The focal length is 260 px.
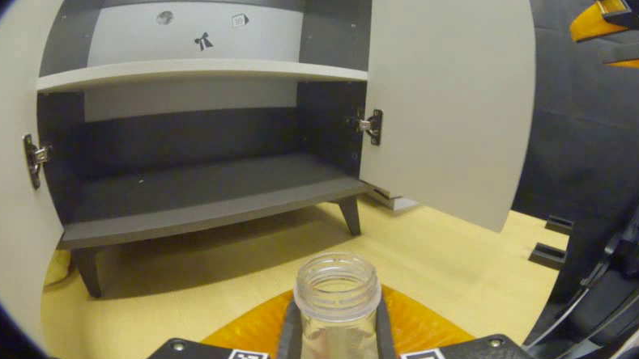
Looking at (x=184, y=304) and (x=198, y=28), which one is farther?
(x=198, y=28)

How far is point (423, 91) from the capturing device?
0.311 metres

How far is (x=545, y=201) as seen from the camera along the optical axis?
715 millimetres

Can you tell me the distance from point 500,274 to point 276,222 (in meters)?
0.432

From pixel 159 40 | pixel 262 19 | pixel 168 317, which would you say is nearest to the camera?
pixel 168 317

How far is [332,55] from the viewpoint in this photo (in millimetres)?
481

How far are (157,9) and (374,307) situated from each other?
0.654 meters

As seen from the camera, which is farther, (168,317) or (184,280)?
(184,280)

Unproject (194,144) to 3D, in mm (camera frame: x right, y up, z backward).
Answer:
(-267, 81, -503)

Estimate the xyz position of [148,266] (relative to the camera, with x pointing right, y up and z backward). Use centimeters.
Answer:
(-26.9, -15.8, -32.1)

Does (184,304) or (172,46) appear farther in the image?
(172,46)

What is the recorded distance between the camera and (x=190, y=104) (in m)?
0.469

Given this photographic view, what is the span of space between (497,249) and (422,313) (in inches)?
17.07

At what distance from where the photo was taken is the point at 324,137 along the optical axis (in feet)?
1.708

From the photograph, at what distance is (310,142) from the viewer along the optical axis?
0.570 m

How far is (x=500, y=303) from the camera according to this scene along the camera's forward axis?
27.2 centimetres

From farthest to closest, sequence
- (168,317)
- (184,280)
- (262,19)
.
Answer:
(262,19), (184,280), (168,317)

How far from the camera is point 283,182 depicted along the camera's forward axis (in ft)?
1.367

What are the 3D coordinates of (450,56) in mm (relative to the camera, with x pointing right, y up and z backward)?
(164, 176, -262)

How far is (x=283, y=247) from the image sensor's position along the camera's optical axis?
0.423m

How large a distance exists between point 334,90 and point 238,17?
1.028 feet

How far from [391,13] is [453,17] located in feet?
0.392

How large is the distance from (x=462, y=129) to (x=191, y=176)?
0.436 m
